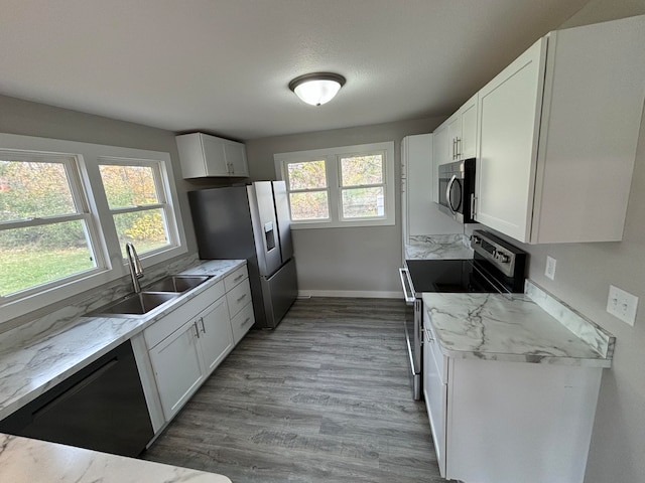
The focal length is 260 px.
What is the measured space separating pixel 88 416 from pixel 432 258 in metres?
2.64

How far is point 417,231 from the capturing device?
2.88m

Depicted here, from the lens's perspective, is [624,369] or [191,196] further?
[191,196]

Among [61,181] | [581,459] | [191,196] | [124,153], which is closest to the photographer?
[581,459]

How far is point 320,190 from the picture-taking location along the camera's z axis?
3.68m

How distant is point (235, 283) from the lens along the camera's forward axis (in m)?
2.84

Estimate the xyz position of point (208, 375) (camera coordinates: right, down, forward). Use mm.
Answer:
(-1022, 1202, 2348)

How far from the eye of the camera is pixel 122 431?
156cm

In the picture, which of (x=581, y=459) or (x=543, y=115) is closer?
(x=543, y=115)

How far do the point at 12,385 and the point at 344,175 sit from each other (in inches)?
131

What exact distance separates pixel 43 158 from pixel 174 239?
4.12ft

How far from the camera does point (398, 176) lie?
3.38 m

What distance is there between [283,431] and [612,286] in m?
2.00

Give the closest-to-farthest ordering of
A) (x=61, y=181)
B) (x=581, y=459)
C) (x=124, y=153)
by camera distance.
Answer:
(x=581, y=459) → (x=61, y=181) → (x=124, y=153)

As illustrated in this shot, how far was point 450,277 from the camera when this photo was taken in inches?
79.7

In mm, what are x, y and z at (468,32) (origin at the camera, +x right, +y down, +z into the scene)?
(725, -1041, 1308)

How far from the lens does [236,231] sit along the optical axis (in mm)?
2971

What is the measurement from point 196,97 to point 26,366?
190 centimetres

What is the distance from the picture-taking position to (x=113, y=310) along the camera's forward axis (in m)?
2.05

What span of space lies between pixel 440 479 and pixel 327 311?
2.15 m

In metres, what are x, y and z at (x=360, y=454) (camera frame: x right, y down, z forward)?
(0.24, 1.34, 1.65)

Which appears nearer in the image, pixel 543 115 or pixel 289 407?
pixel 543 115

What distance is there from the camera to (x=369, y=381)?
2232 mm
